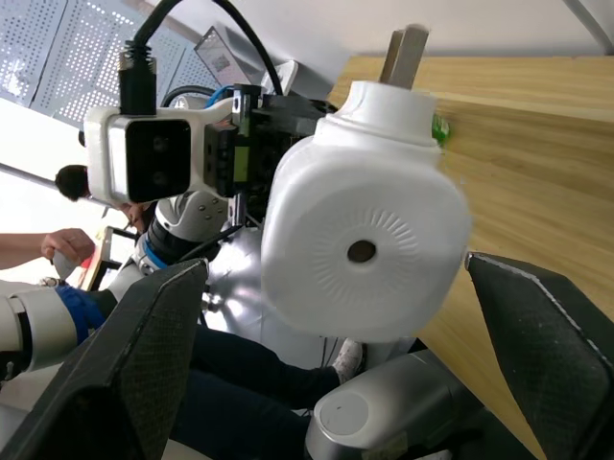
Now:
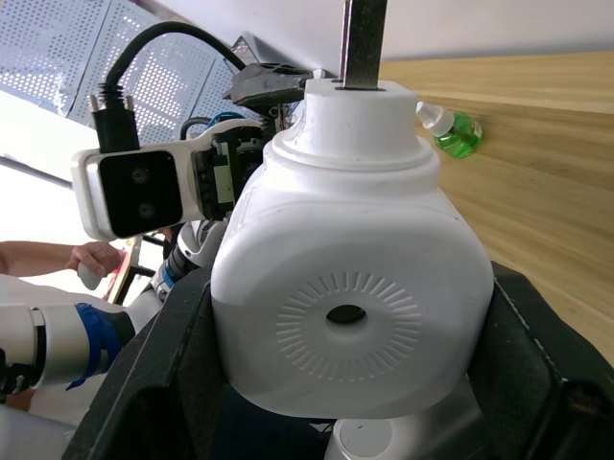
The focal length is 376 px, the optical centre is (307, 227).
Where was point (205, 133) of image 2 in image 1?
moved
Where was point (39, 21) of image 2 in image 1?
out of view
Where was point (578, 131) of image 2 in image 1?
[532, 130]
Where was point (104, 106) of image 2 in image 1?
moved
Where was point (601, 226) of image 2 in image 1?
[551, 217]
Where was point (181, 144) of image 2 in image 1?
moved
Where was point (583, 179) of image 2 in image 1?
[537, 175]
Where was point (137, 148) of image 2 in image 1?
moved
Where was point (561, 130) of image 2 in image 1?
[518, 129]
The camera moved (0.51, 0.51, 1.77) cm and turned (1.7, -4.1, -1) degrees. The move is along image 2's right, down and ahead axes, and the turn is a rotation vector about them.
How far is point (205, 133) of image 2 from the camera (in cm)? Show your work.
Match in image 1: it moved, so can't triangulate
Depth ≈ 19.6 cm
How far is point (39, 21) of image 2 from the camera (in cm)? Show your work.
Match in image 1: out of view, so can't triangulate
Depth ≈ 108.6 cm
